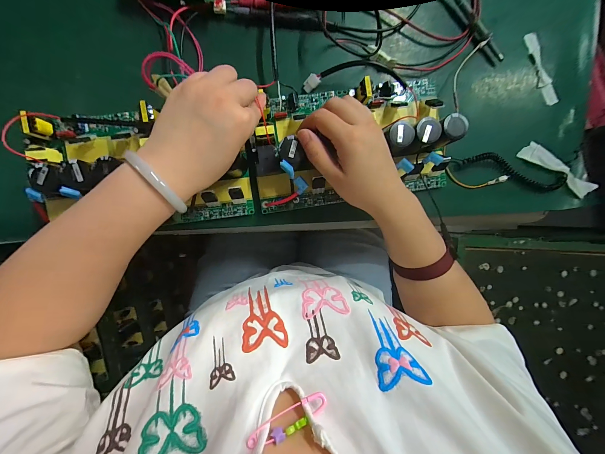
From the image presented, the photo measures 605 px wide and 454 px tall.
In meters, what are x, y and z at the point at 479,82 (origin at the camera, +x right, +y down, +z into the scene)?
(0.234, -0.191, 0.342)

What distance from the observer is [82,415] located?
198 mm

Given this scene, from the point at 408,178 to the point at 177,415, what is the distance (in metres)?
0.332

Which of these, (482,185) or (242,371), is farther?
(482,185)

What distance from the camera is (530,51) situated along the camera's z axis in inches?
13.00

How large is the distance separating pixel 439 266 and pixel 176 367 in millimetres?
277

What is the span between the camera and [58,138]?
0.302 m

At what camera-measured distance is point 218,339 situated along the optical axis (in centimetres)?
21.8

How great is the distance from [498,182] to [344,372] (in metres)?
0.314

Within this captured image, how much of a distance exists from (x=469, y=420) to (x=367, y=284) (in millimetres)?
318

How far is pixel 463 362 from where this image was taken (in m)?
0.234

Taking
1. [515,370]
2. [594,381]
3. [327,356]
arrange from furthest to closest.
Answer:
1. [594,381]
2. [515,370]
3. [327,356]

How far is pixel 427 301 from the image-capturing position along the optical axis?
0.319 meters

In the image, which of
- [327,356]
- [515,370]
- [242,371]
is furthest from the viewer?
[515,370]

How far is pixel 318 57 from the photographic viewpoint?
0.325 m

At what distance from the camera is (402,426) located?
0.588 feet

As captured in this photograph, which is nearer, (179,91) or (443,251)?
(179,91)

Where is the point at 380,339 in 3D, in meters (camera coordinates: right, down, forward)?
(0.067, 0.095, 0.221)

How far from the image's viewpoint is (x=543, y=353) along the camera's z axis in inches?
24.98

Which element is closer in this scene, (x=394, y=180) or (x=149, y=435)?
(x=149, y=435)

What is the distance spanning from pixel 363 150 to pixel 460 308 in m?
0.220

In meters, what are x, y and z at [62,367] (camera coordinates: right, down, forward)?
(-0.198, 0.116, 0.214)

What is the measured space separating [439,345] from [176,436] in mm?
226
